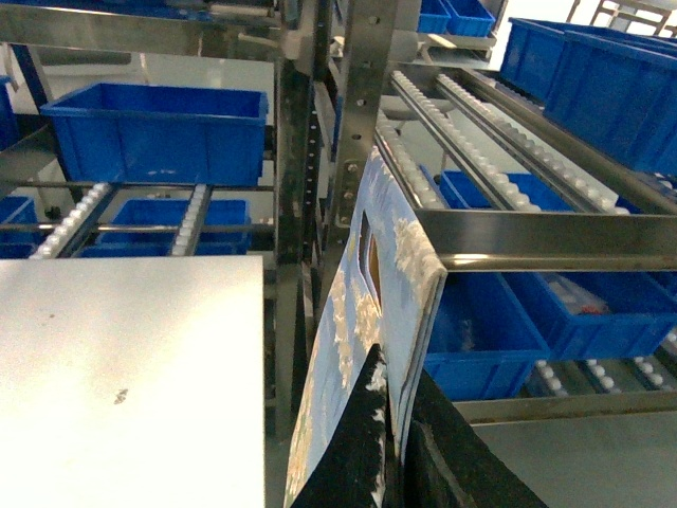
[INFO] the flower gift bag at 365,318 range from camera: 11.5 cm.
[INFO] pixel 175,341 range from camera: 53.7 cm.
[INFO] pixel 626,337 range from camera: 96.9 cm.
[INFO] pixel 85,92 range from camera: 112.0 cm.
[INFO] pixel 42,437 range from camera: 43.5 cm.
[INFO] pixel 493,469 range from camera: 6.3 cm.
